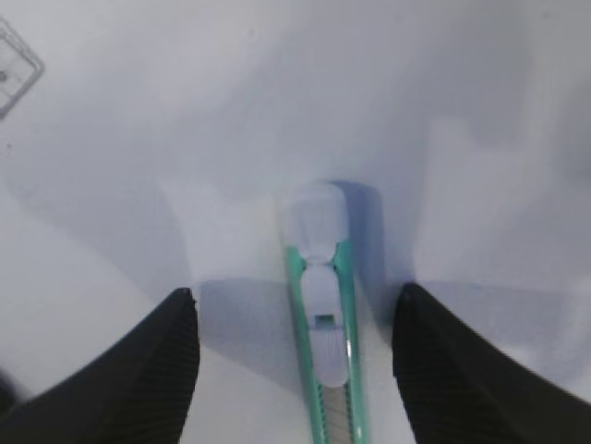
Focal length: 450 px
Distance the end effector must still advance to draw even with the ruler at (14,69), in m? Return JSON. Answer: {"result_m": 0.015}
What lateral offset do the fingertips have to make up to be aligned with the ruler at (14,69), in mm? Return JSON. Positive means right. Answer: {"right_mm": -66}
